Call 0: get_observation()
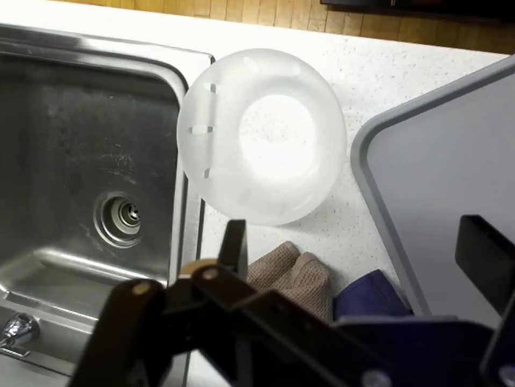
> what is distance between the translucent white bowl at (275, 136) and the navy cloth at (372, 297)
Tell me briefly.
Roughly 246 mm.
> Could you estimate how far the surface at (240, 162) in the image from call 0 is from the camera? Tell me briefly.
Its depth is about 543 mm.
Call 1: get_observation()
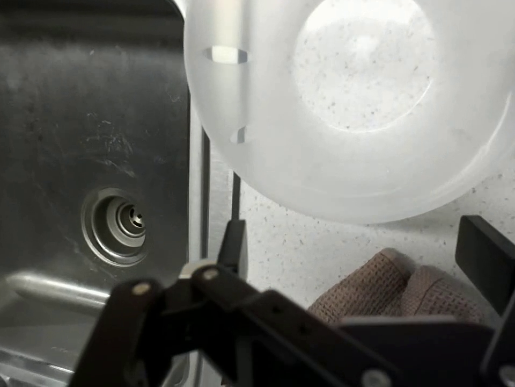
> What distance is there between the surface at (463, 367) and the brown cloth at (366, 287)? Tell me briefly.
The distance is about 228 mm.
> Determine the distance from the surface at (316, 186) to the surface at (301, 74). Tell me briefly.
About 95 mm.
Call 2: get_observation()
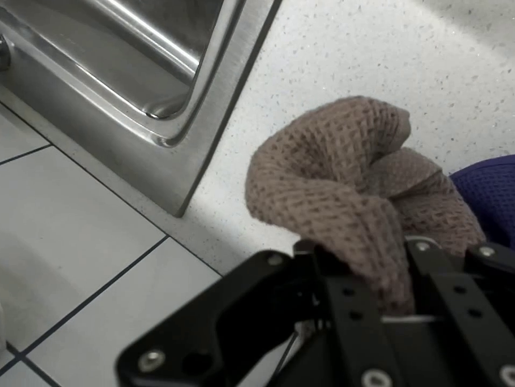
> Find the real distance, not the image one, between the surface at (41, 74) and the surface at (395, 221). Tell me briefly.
approx 506 mm
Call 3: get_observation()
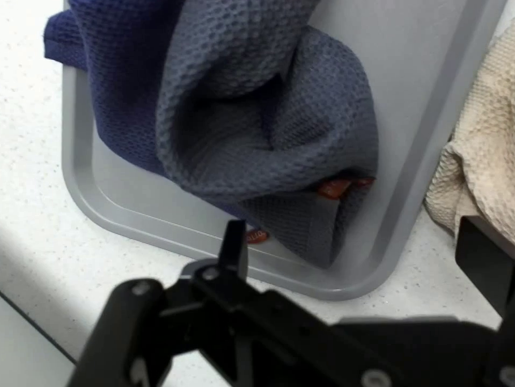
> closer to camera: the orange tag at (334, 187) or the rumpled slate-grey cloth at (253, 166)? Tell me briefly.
That's the rumpled slate-grey cloth.
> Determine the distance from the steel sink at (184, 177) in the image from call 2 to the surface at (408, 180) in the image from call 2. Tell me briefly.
My estimate is 328 mm.
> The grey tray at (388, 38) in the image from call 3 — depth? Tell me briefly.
272 mm, roughly.
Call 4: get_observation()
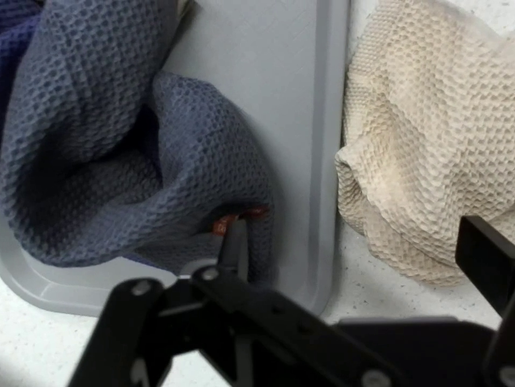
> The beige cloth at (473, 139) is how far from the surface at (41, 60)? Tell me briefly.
About 227 mm, straight-line.
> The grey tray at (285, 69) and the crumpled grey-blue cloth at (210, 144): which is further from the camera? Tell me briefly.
the grey tray
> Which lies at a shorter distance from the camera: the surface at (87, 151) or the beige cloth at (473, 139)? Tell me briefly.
It's the beige cloth at (473, 139).
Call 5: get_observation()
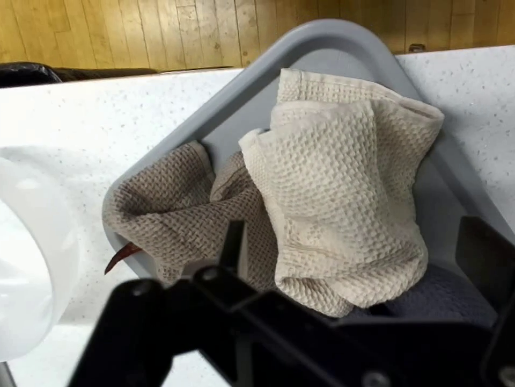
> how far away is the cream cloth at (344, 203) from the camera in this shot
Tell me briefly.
That's 253 mm.
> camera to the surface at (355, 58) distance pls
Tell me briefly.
It's about 298 mm away.
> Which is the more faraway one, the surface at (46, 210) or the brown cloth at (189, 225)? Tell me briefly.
The surface at (46, 210) is the farther one.
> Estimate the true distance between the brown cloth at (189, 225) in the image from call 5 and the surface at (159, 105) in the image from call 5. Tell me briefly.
The distance is about 119 mm.
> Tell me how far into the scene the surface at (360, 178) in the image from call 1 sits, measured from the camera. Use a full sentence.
The surface at (360, 178) in the image from call 1 sits about 278 mm away.
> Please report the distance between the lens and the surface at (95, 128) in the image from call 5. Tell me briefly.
I'd estimate 367 mm.
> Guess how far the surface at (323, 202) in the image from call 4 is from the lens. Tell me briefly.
Its depth is about 282 mm.
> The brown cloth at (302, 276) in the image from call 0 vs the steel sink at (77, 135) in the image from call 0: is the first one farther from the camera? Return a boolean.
False
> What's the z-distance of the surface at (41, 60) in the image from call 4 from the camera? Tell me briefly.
It's 207 mm away.
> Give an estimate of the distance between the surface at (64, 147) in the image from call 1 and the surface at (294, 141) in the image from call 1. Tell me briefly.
It comes to 389 mm.
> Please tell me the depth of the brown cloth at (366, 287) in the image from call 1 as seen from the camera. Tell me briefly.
Looks like 300 mm.
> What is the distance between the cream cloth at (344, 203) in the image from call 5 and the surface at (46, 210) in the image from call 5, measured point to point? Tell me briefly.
About 247 mm apart.
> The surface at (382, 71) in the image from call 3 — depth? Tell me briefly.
It's roughly 280 mm from the lens.
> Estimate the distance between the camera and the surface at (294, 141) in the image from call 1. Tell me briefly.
Depth: 303 mm.
